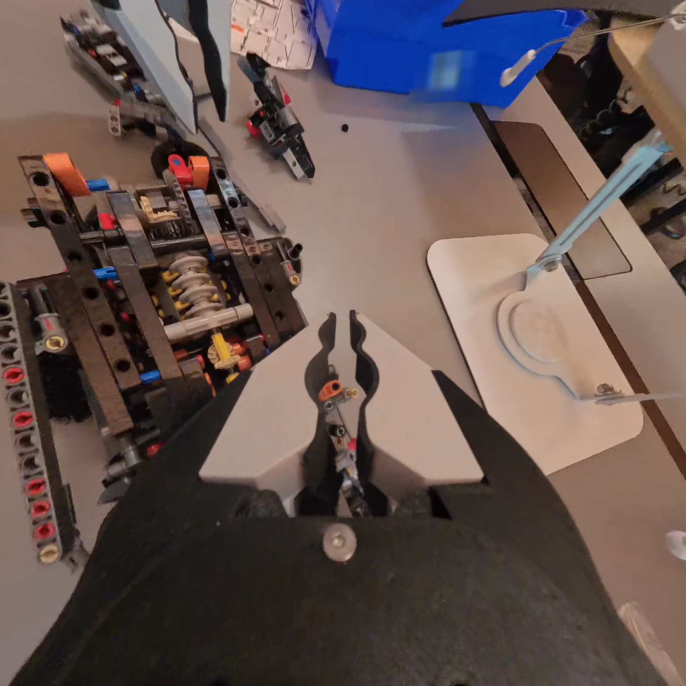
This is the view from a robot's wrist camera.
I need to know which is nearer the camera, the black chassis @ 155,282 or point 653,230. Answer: The black chassis @ 155,282
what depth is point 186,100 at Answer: Approx. 18.2 centimeters
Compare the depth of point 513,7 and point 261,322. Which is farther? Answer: Point 513,7
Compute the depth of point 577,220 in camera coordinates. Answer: Approx. 23.5 centimeters
